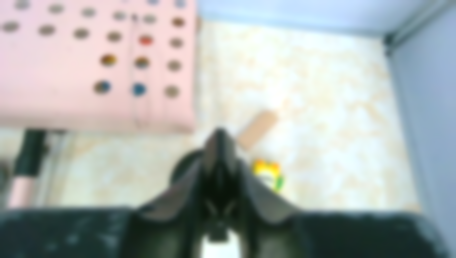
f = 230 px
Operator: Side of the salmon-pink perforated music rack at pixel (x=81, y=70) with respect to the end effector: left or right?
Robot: left
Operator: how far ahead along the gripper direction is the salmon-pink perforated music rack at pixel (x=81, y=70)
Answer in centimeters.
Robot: about 16.9 centimeters
